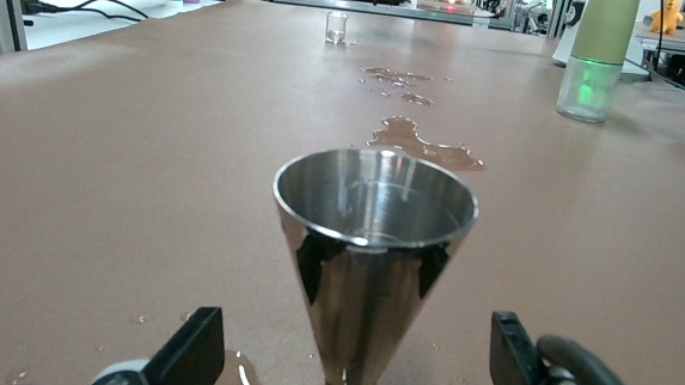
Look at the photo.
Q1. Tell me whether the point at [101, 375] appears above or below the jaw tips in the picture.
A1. below

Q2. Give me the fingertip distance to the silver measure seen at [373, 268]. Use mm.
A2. 83 mm

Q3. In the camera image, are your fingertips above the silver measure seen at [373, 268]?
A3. no

